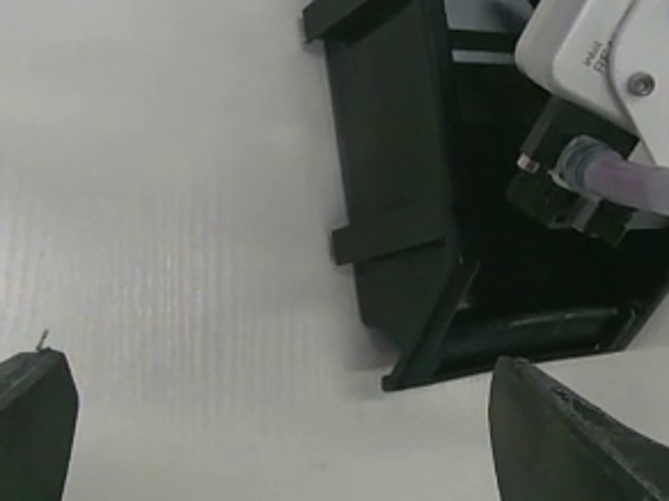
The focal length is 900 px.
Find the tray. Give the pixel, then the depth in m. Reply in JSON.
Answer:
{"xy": [365, 147], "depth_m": 0.333}

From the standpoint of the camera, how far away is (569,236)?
37.7 centimetres

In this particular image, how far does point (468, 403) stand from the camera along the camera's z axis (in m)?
0.373

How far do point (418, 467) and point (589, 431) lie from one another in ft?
0.854

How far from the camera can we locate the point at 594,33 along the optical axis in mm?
218

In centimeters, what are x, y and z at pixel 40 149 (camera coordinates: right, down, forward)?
(-9.9, -3.4, 30.0)

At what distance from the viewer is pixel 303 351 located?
33.8cm

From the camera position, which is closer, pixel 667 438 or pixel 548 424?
pixel 548 424

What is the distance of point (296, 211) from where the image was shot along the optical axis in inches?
13.59

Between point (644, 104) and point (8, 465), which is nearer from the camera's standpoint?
point (8, 465)

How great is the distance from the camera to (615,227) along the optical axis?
0.268 m

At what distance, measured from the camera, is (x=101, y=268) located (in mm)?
304

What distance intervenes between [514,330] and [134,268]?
14.0 cm

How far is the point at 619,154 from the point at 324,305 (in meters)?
0.140

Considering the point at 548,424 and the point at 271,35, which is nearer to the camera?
the point at 548,424

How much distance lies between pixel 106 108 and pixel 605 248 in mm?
205

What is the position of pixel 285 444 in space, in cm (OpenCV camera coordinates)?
(-1.8, 7.2, 32.9)

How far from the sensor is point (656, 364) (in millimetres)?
433
